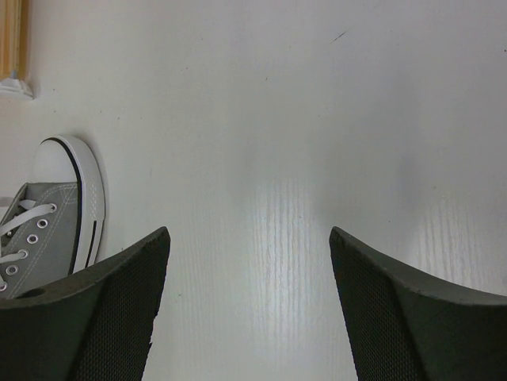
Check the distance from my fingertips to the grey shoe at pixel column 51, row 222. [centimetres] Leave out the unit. 25.6
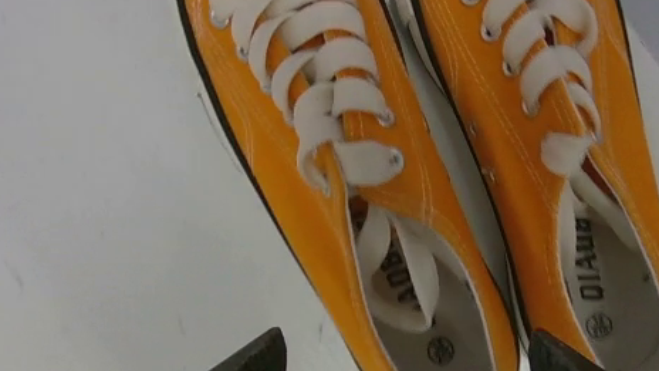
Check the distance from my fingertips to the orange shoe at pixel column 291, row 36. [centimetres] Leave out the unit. 11.8
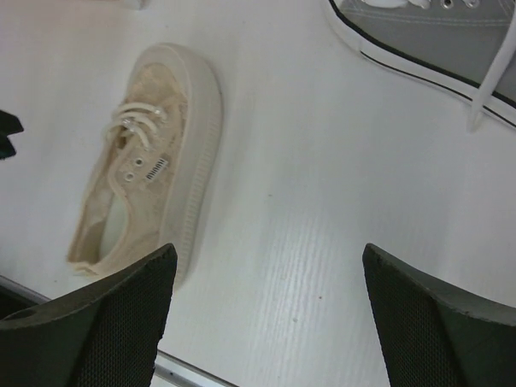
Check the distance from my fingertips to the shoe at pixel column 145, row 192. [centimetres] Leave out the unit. 16.6
